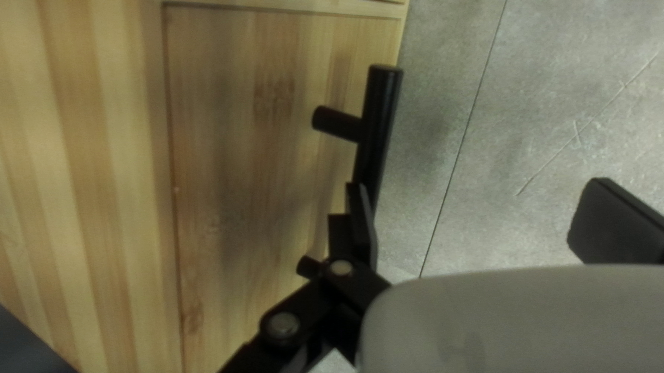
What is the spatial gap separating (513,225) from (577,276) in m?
0.144

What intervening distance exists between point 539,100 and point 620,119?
3.5cm

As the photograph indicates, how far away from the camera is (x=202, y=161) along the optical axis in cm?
10.8

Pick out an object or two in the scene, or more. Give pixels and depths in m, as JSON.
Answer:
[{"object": "black bar handle", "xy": [378, 123], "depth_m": 0.140}]

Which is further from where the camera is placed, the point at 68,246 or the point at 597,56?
the point at 597,56

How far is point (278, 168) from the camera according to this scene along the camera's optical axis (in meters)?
0.146

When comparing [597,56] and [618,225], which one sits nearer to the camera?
[618,225]

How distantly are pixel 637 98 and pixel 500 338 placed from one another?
163mm

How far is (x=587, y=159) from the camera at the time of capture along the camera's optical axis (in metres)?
0.188

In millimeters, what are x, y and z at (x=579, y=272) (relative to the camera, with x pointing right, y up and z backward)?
(53, -19, -82)

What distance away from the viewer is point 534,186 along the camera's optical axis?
0.204m

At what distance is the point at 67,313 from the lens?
15.4 centimetres

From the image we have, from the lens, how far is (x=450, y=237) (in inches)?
9.33

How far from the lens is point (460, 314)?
7.3 centimetres

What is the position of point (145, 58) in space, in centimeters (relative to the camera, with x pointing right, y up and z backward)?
(-4.1, 2.8, -8.4)

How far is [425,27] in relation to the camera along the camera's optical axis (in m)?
0.207

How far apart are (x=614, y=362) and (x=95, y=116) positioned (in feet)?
0.400
